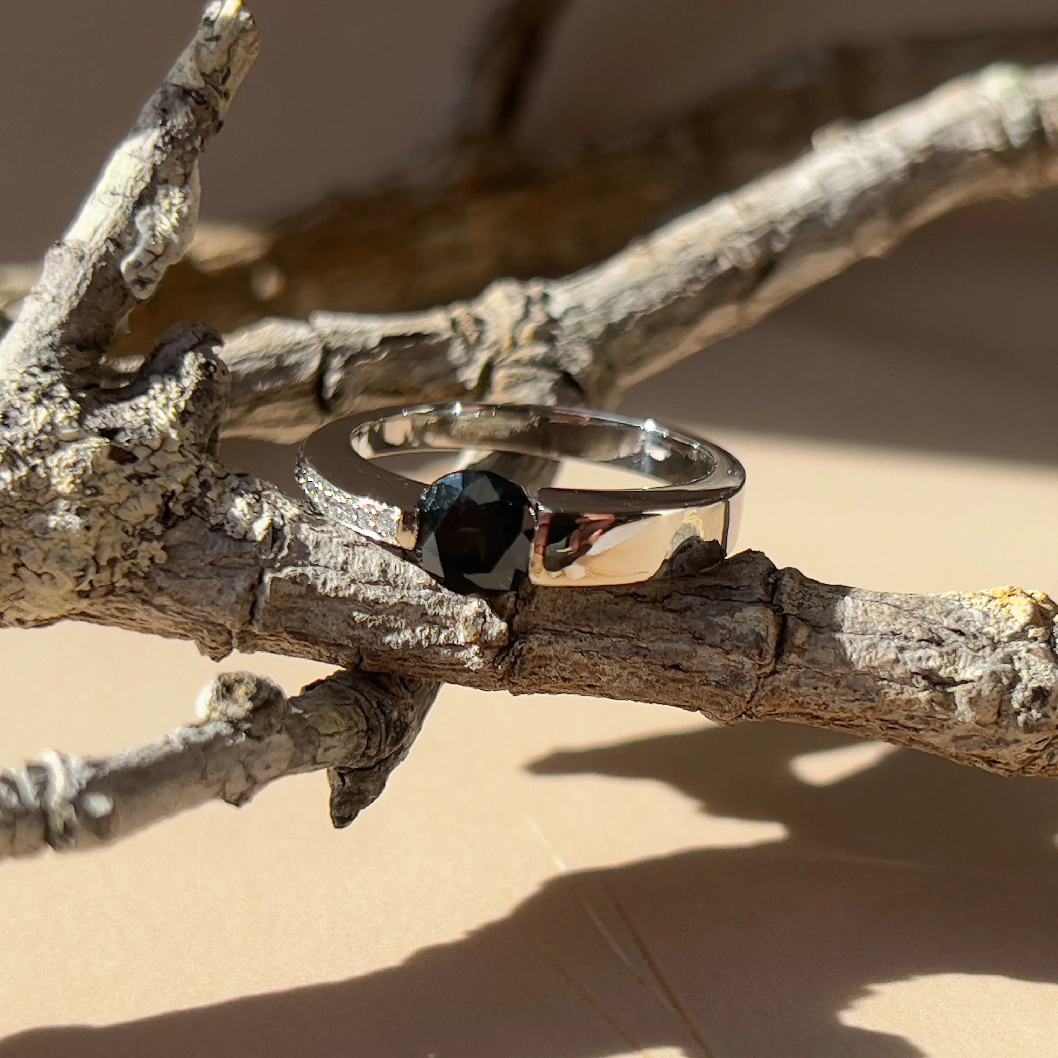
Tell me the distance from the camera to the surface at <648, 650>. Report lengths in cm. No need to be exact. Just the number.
9

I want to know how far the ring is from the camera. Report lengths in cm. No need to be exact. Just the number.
9

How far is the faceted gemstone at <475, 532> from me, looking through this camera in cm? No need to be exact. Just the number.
9

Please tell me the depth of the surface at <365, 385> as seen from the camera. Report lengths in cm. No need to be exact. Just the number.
12

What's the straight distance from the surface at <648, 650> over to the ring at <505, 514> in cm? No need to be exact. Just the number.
1

